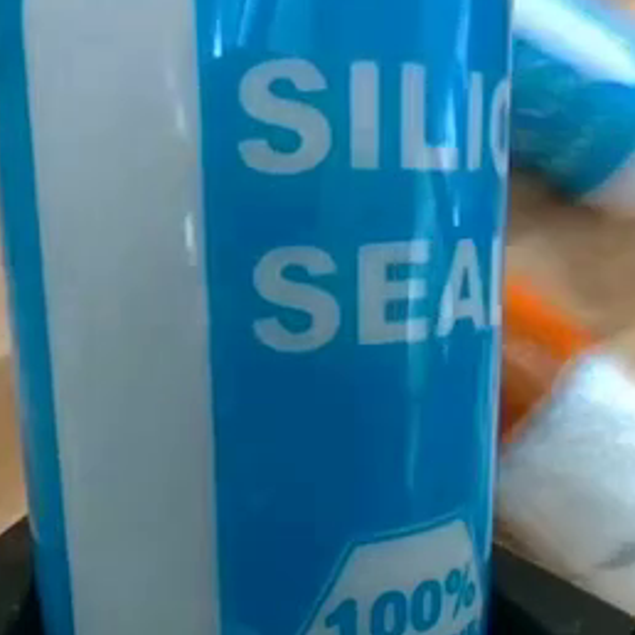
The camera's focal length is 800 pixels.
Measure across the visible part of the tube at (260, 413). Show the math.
True size ≈ 4.1 cm
Edges: (20, 413), (493, 413)
Size in the image = 493 - 20 = 473 px
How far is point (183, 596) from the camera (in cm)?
6.4
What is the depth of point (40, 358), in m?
0.065
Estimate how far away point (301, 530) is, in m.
0.063
